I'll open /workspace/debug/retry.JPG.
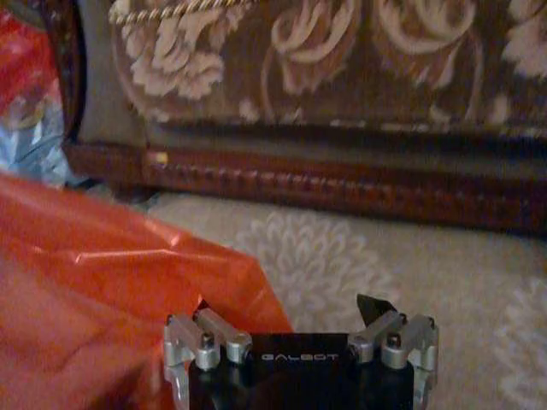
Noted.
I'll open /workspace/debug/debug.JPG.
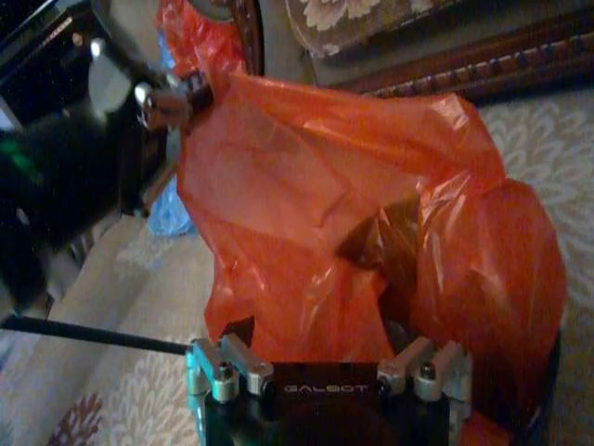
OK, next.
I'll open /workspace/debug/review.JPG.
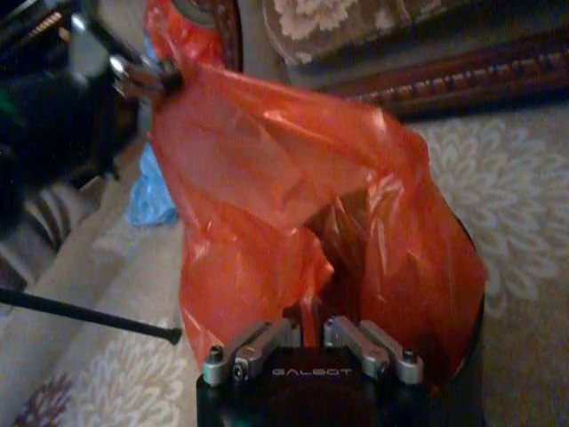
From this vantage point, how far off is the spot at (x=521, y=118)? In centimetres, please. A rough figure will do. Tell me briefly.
67 cm.
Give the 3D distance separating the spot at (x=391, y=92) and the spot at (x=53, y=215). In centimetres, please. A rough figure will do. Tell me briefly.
I'd say 156 cm.
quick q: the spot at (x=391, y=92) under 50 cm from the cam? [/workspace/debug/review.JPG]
No.
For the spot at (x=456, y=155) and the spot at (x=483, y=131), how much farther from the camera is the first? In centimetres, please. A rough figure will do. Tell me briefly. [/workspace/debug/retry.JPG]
Around 12 cm, I think.
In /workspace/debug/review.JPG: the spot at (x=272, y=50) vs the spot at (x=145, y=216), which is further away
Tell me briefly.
My answer is the spot at (x=145, y=216).
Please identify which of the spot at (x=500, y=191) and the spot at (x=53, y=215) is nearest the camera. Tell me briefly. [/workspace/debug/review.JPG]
The spot at (x=500, y=191) is closer to the camera.
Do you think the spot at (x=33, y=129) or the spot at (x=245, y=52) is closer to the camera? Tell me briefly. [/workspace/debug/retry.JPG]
The spot at (x=245, y=52) is in front.
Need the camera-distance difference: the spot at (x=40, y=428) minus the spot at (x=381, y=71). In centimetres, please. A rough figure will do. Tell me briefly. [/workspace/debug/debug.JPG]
About 17 cm further away.
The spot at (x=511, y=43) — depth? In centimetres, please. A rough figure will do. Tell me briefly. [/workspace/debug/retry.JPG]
Depth: 38 cm.
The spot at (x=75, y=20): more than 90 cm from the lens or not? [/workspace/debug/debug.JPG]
Yes.
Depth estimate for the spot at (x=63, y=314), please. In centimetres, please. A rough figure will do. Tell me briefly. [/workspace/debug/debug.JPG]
Maybe 125 cm.
